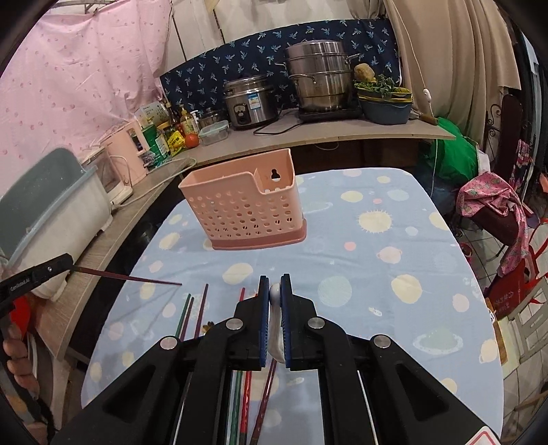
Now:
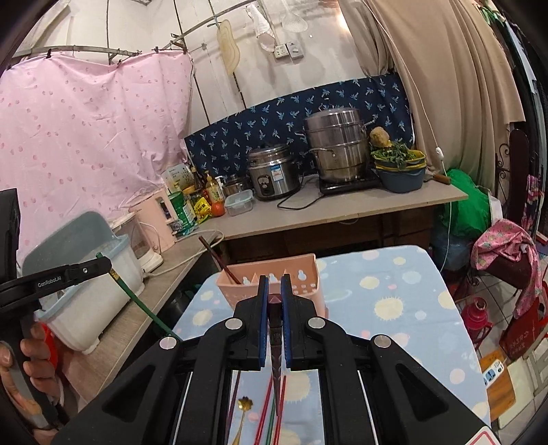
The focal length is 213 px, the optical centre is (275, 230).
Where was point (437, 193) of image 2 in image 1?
[423, 129]
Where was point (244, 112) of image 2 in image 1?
[223, 47]
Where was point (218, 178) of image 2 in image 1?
[194, 113]
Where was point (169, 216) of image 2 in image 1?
[140, 149]
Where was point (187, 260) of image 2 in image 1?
[157, 186]
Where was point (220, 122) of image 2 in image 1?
[197, 57]
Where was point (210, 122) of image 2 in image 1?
[186, 59]
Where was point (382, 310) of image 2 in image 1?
[367, 222]
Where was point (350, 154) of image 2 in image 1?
[331, 83]
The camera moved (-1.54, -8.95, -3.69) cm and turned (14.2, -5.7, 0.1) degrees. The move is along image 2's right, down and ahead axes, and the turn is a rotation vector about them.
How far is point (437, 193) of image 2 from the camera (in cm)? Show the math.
In image 1: (423, 129)
Lens distortion: too large to triangulate
Estimated depth ≈ 65.8 cm
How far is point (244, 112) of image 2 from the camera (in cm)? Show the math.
In image 1: (223, 47)
Lens distortion: too large to triangulate
Estimated depth ≈ 113.8 cm
